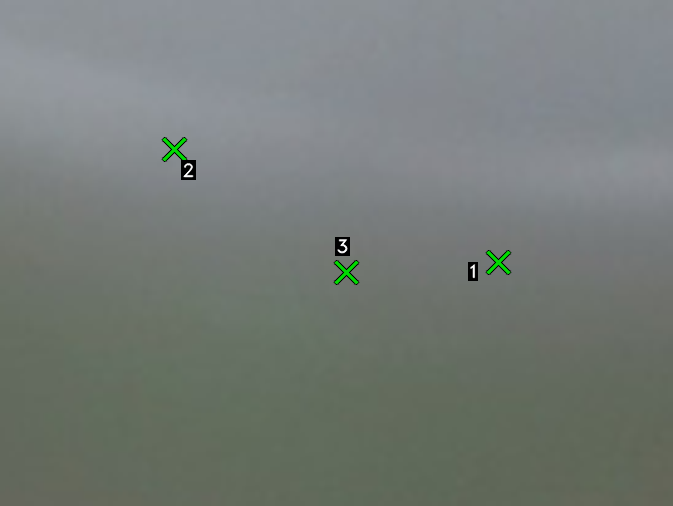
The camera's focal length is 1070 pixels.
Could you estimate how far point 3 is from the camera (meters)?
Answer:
0.034 metres
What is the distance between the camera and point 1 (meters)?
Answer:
0.033 metres
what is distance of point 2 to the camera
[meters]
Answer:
0.032 metres
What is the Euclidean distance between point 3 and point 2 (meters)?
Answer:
0.007 metres
